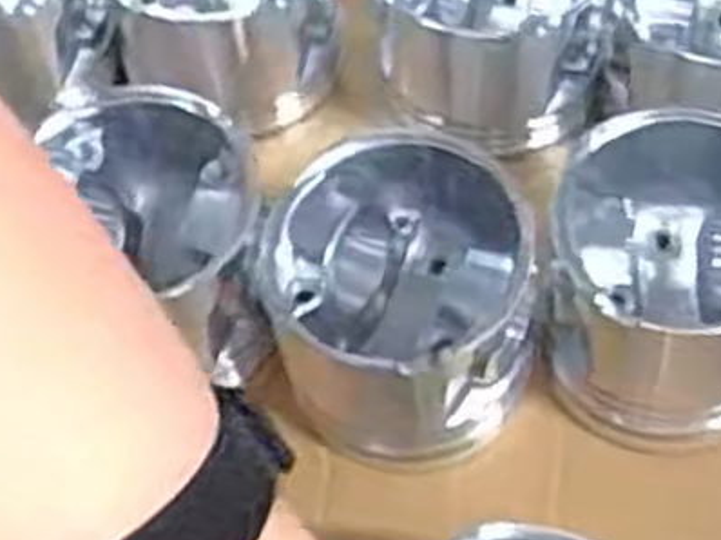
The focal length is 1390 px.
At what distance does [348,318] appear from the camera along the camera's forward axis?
0.52 meters

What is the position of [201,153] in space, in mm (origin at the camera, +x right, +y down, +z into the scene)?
(-59, -44, 528)

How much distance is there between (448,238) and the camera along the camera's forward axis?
53.7 centimetres

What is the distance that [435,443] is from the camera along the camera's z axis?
0.51 meters

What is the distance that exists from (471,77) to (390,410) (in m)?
0.16

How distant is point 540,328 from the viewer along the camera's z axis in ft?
1.74

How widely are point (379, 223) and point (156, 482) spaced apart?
0.885 ft

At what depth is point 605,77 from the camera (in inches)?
22.70

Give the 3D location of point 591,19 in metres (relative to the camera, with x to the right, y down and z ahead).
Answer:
(0.094, -0.102, 0.559)

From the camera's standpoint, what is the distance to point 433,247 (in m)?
0.54

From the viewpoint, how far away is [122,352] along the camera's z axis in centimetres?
25.8

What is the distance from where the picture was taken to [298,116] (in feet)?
2.04

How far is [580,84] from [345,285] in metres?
0.14

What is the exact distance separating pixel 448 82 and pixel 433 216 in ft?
0.26

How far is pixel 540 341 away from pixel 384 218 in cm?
7.7

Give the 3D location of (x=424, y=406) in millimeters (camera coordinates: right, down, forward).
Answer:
(23, 50, 503)

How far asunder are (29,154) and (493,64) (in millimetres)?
336

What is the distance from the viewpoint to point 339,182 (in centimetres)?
51.3
